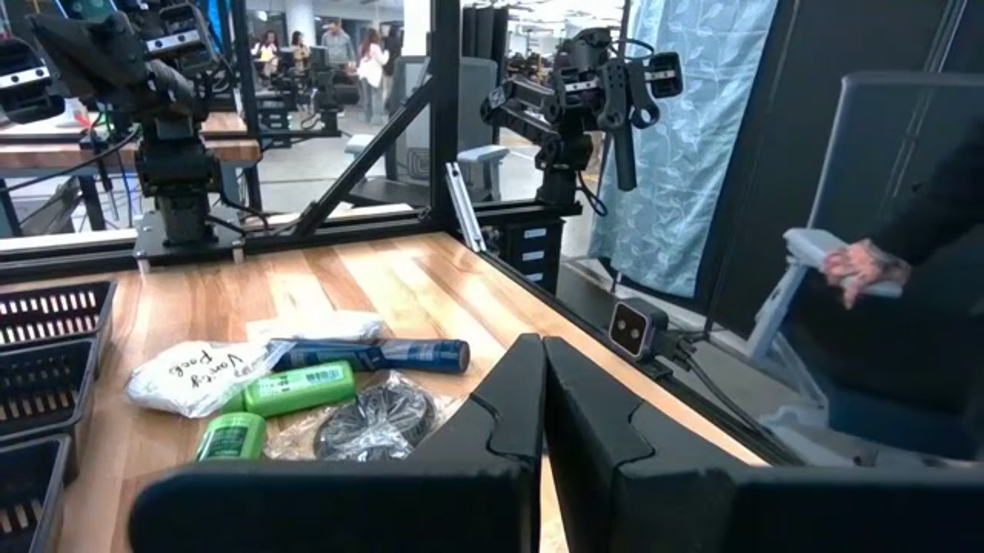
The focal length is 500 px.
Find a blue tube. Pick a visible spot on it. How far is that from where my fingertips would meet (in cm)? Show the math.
Where the fingertips would meet: at (541, 367), depth ~ 11.0 cm
Blue tube: at (435, 355), depth ~ 44.2 cm
Forward = object depth - fingertip depth = 44.2 - 11.0 = 33.2 cm
Right of the fingertips ~ -6.3 cm
Down from the fingertips ~ 4.8 cm
Distance = sqrt(forward**2 + right**2 + down**2) = sqrt(33.2**2 + (-6.3)**2 + 4.8**2) = 34.1 cm
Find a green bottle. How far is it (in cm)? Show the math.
Location: (292, 390)
Edges: (284, 371), (292, 410)
Apparent size = sqrt((292 - 284)**2 + (410 - 371)**2) = 40 px
Real size ~ 3.2 cm
Distance from the camera = focal length * real size / apparent size = 500 * 3.2 / 40 = 40.0 cm
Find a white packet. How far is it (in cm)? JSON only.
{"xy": [186, 383], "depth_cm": 37.9}
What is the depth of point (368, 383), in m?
0.43
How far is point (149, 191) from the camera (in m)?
0.61
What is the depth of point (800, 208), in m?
2.08
